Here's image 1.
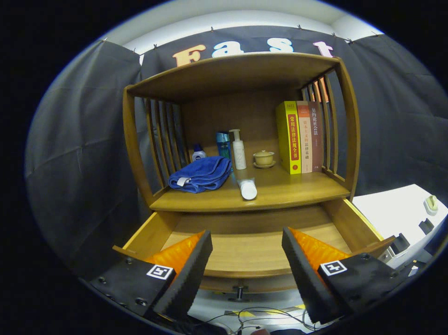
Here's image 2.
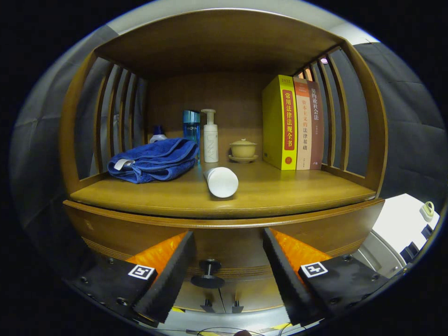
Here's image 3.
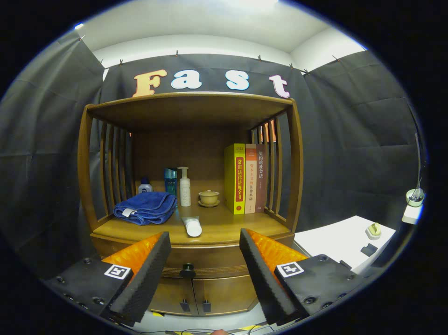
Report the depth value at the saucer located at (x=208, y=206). approx. 65.4 cm
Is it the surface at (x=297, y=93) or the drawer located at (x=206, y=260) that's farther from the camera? the surface at (x=297, y=93)
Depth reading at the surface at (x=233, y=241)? approx. 36.8 cm
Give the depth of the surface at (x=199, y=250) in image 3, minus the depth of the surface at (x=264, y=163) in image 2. -8.7 cm
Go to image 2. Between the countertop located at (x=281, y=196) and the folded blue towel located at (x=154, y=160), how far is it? approx. 22.9 cm
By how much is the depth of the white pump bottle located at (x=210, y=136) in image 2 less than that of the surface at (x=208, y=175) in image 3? 24.7 cm
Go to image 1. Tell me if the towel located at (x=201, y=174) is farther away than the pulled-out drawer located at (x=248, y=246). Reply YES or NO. YES
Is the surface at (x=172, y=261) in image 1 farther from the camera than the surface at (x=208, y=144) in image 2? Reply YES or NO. NO
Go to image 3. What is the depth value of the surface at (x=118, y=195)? approx. 47.8 cm
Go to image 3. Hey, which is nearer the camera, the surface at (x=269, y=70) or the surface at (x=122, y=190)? the surface at (x=122, y=190)
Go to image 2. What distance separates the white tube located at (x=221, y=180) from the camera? approx. 17.8 cm
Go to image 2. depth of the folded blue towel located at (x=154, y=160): approx. 26.2 cm
